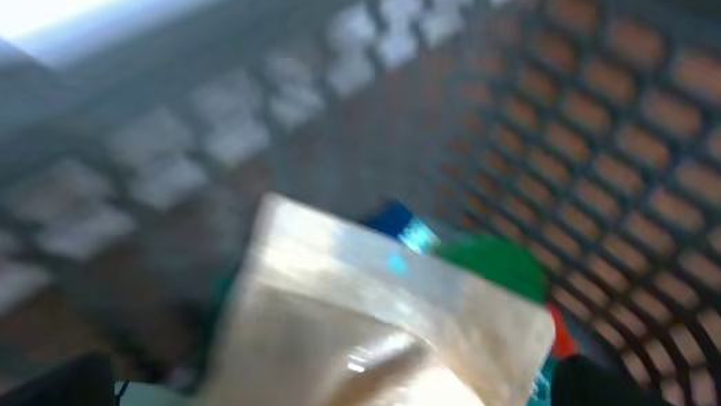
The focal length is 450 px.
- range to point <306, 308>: 0.207 metres
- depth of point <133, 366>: 0.239 metres
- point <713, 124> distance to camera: 0.221 metres
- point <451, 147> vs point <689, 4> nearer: point <689, 4>
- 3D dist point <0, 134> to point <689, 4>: 0.278 metres
